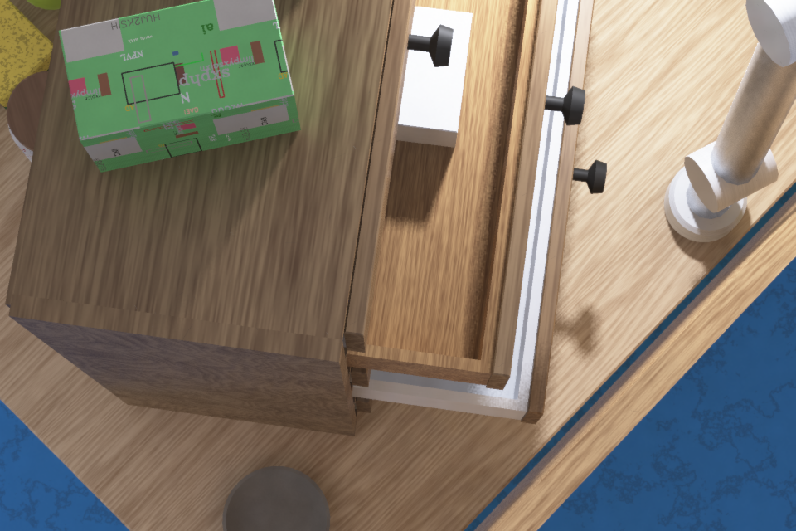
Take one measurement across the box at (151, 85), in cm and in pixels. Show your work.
Actual span ≈ 12.2 cm
Endpoints: (72, 102), (285, 58)
Span in pixels = √((285 − 72)² + (102 − 58)²) = 217 px
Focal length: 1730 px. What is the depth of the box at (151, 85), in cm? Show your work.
Depth = focal length × actual span / span in pixels = 1730 × 12.2 / 217 = 97.3 cm
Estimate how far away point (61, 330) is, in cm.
105.5
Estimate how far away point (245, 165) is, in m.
1.042
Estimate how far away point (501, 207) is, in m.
1.162
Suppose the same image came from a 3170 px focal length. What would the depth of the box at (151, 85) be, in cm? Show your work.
Depth = focal length × actual span / span in pixels = 3170 × 12.2 / 217 = 178.2 cm
